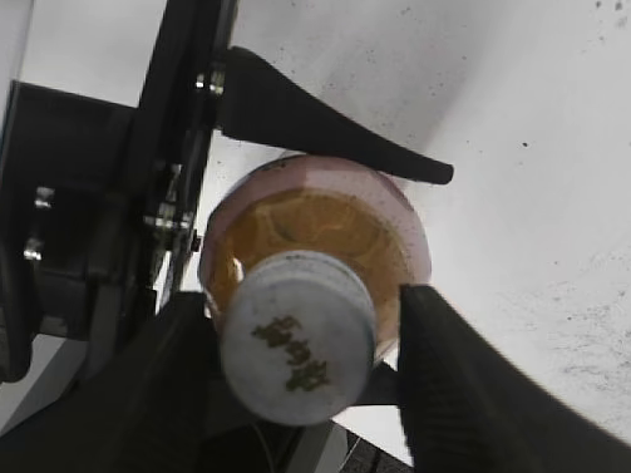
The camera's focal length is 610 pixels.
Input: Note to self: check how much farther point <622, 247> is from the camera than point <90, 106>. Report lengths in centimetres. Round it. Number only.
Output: 17
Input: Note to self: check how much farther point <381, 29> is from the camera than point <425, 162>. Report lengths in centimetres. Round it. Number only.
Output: 13
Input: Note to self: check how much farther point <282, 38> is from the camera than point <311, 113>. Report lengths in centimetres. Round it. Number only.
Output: 15
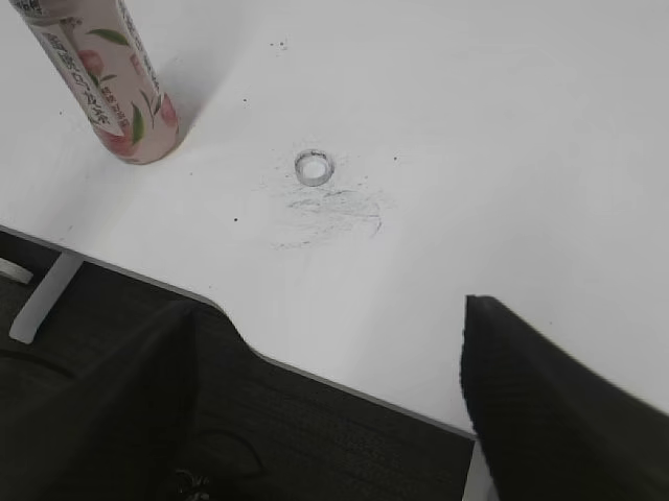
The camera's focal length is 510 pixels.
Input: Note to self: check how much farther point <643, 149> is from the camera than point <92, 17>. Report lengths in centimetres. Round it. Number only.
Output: 9
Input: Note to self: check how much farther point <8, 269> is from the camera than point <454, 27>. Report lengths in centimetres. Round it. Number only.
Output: 76
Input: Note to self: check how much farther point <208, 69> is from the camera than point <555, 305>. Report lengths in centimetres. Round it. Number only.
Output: 13
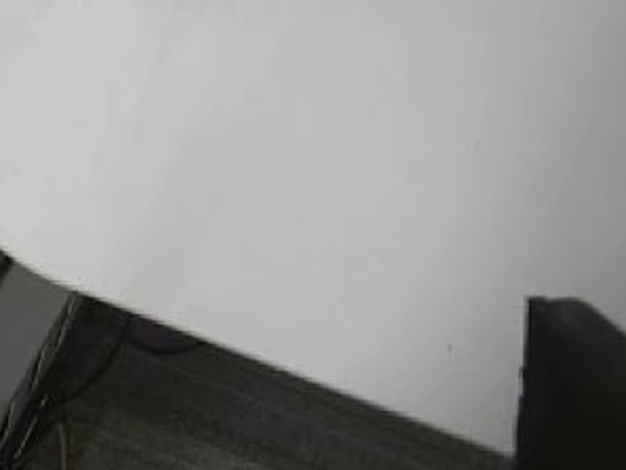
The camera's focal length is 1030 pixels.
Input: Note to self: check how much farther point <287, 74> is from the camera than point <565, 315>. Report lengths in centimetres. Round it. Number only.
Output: 11
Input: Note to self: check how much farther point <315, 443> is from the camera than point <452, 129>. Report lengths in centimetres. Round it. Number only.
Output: 95
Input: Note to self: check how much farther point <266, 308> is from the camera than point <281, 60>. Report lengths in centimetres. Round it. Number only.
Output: 4
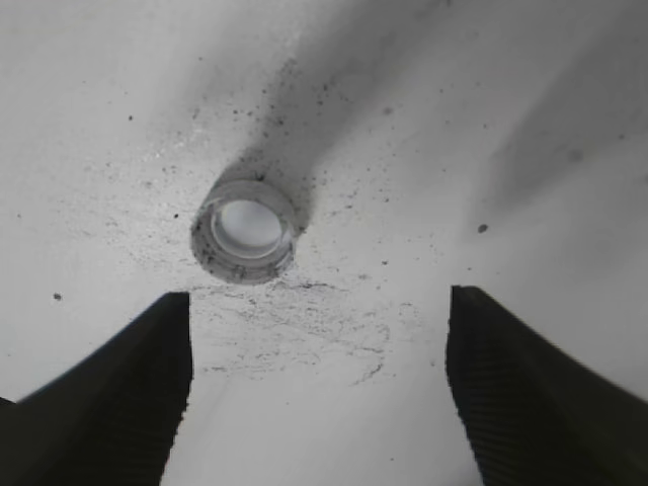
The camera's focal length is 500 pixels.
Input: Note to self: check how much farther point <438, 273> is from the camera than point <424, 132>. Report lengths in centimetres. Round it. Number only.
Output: 2
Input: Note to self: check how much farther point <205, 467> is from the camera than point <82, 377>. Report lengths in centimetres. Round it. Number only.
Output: 13
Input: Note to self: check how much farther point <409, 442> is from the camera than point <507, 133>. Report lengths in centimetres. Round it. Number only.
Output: 7
